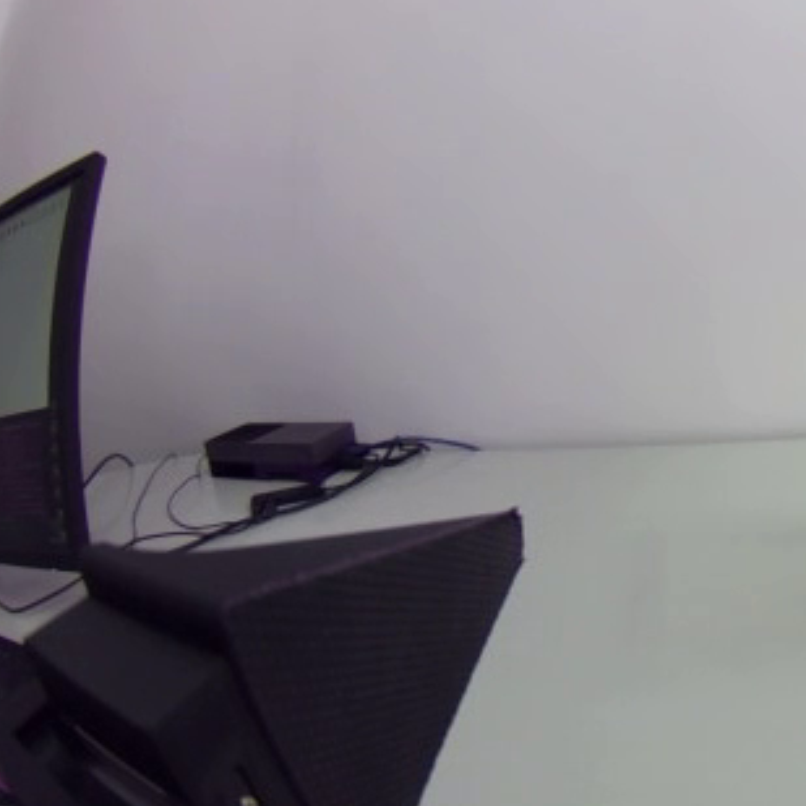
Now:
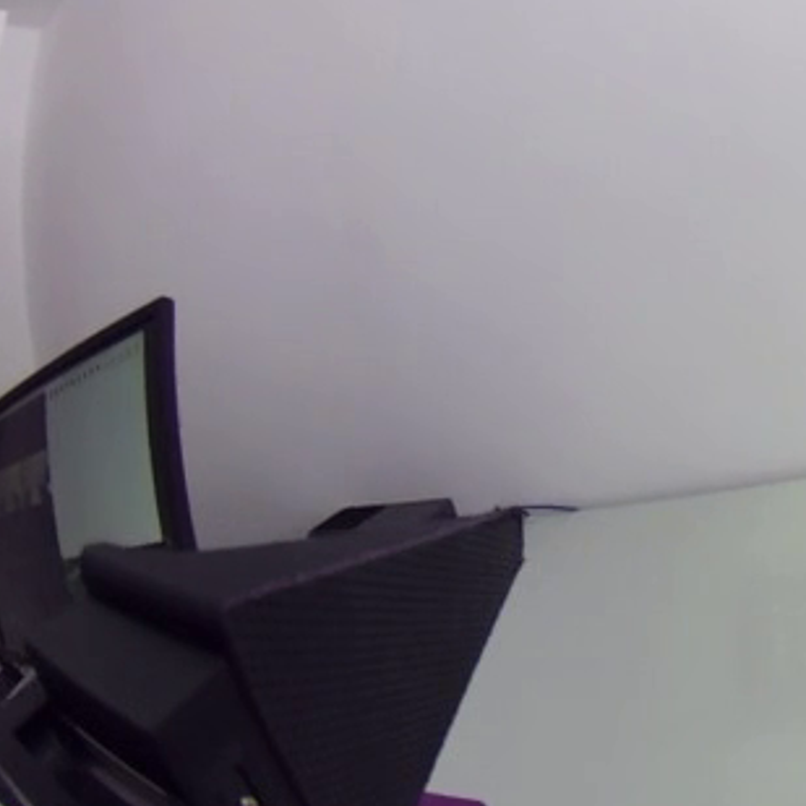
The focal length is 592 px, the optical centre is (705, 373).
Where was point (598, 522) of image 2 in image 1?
[496, 463]
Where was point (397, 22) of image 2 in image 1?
out of view
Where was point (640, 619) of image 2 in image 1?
[524, 558]
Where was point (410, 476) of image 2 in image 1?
[312, 395]
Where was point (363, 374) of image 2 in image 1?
[281, 282]
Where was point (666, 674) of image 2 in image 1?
[543, 615]
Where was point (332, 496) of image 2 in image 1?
[231, 408]
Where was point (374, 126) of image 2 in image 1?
[337, 29]
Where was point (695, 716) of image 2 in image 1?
[569, 662]
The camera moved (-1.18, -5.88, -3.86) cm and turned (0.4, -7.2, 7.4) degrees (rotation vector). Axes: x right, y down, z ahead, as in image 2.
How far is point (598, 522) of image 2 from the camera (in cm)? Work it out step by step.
Match in image 1: (496, 463)
Lens distortion: too large to triangulate
Depth by eye ≈ 80.8 cm
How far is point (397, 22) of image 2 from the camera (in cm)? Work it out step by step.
Match in image 1: out of view, so can't triangulate
Depth by eye ≈ 73.7 cm
